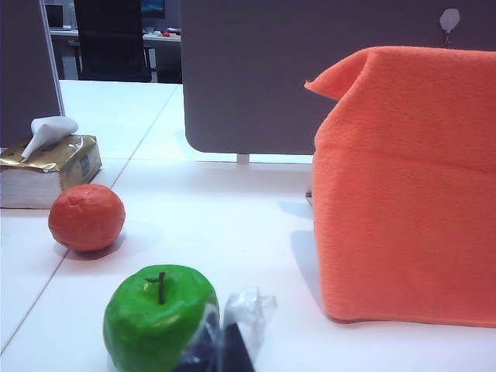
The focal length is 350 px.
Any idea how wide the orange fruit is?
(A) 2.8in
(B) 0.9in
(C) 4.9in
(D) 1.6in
A
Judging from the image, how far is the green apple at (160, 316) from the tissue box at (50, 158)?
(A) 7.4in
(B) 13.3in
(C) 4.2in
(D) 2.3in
B
